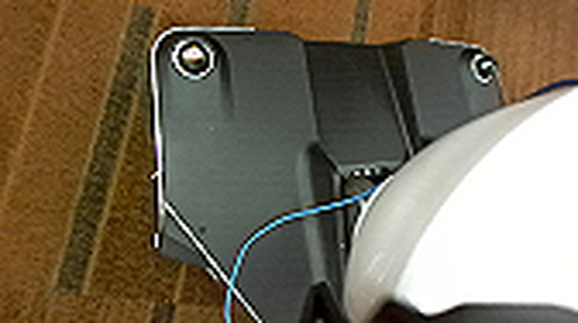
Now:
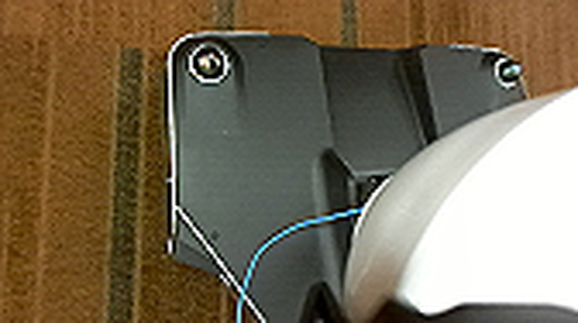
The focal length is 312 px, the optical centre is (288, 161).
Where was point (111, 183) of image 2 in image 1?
[97, 131]
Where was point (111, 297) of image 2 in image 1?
[72, 243]
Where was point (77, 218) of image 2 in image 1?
[55, 157]
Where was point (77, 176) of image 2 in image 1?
[64, 117]
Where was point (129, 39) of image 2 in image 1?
out of view
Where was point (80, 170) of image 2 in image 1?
[69, 111]
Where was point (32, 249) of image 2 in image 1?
out of view
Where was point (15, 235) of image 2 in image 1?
out of view
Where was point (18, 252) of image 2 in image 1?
out of view
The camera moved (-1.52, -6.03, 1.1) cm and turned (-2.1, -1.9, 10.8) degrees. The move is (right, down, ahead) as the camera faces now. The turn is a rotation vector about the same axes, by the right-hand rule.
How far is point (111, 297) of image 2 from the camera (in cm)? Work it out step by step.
Same point in image 1: (72, 243)
Lens distortion: small
Corrected for the turn = (72, 243) rotated by (2.1, 1.9, -10.8) degrees = (106, 266)
Disparity in y = 266 − 297 = -31 px
Pixels from centre = 266 − 161 = 105 px
Depth = (focal length × move down − pixels from centre × move ahead) ÷ disparity = (312 × (-6.03) − 105 × 1.1) ÷ (-31) = (-1881.36 − 115.5) ÷ (-31) = -1996.86 ÷ (-31) = 64.4 cm
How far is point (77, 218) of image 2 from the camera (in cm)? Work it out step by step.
Same point in image 1: (55, 157)
Lens distortion: small
Corrected for the turn = (55, 157) rotated by (2.1, 1.9, -10.8) degrees = (73, 188)
Disparity in y = 188 − 218 = -30 px
Pixels from centre = 188 − 161 = 27 px
Depth = (focal length × move down − pixels from centre × move ahead) ÷ disparity = (312 × (-6.03) − 27 × 1.1) ÷ (-30) = (-1881.36 − 29.7) ÷ (-30) = -1911.06 ÷ (-30) = 63.7 cm
